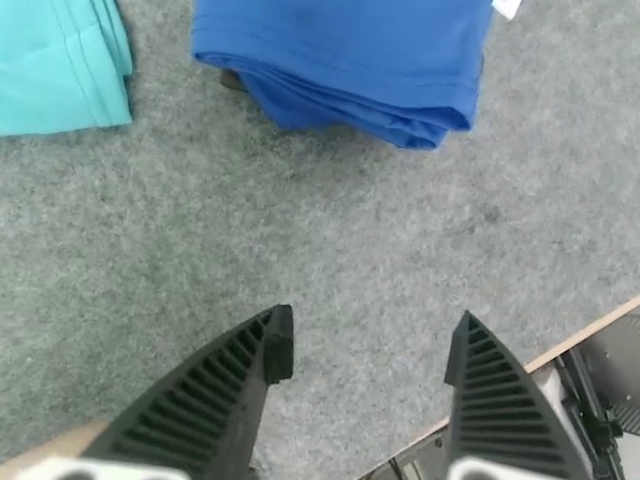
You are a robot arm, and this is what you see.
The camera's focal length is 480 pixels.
In the real scene, pixel (373, 301) and the blue shirt near (335, 47) are separated by 14.4 centimeters, point to point.
Measured in 3D, the distance from pixel (592, 62) to pixel (590, 177) is 8.5 centimeters.
Measured point to point, pixel (393, 307) and pixel (151, 149) are 16.6 centimeters apart.
The depth of the blue shirt near (335, 47) is 23.6 centimeters.
Pixel (307, 223) lies at roughly 28.3 centimeters from the camera.
